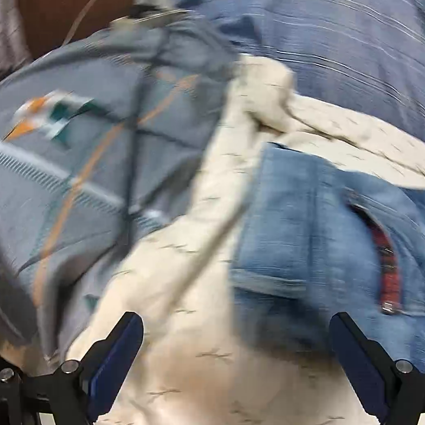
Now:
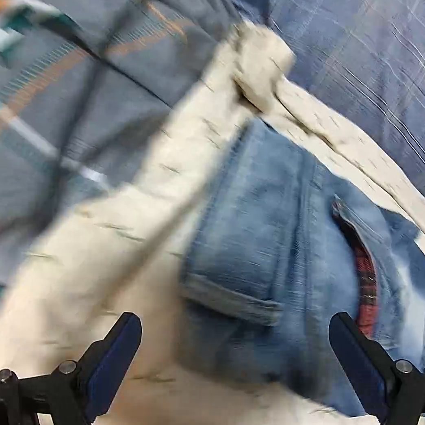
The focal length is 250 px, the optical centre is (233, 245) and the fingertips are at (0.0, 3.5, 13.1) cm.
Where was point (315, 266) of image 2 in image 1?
[332, 248]
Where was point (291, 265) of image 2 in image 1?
[311, 250]
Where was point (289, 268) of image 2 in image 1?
[309, 253]
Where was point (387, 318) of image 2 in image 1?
[416, 285]
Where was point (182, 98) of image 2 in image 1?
[209, 141]
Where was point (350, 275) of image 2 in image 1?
[370, 251]
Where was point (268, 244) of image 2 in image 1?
[289, 238]
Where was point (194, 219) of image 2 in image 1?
[237, 232]
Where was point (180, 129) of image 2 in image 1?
[214, 167]
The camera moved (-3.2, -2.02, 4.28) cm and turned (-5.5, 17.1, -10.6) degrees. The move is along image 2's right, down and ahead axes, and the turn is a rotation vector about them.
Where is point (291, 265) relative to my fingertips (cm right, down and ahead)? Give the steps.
In image 1: (311, 250)
Lens distortion: small
With the camera's turn undone = (311, 250) rotated by (5.5, -17.1, 10.6) degrees = (234, 233)
Shift in x = 234 − 291 = -57 px
Pixels from centre = 234 − 233 = 1 px
Depth = (focal length × move right − pixels from centre × move ahead) / shift = (250 × (-3.2) − 1 × 4.28) / (-57) = (-800 − 4.28) / (-57) = -804.28 / (-57) = 14.1 cm
Right of the camera = (x − centre x) × depth / focal length = (291 − 233) × 14.1 / 250 = 3.3 cm
Down from the camera = (y − centre y) × depth / focal length = (265 − 245) × 14.1 / 250 = 1.1 cm
Offset = (right, down, depth) − fingertips = (3.3, 1.1, 14.1) − (0.0, 3.5, 13.1) = (3.3, -2.4, 1.0) cm
Is that point where the fingertips would close? no
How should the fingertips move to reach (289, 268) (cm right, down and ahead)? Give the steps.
In image 1: (309, 253)
Lens distortion: small
With the camera's turn undone = (309, 253) rotated by (5.5, -17.1, 10.6) degrees = (232, 236)
Shift in x = 232 − 289 = -57 px
Pixels from centre = 232 − 233 = -1 px
Depth = (focal length × move right − pixels from centre × move ahead) / shift = (250 × (-3.2) − (-1) × 4.28) / (-57) = (-800 − (-4.28)) / (-57) = -795.72 / (-57) = 14.0 cm
Right of the camera = (x − centre x) × depth / focal length = (289 − 233) × 14.0 / 250 = 3.1 cm
Down from the camera = (y − centre y) × depth / focal length = (268 − 245) × 14.0 / 250 = 1.3 cm
Offset = (right, down, depth) − fingertips = (3.1, 1.3, 14.0) − (0.0, 3.5, 13.1) = (3.1, -2.2, 0.9) cm
Is that point where the fingertips would close? no
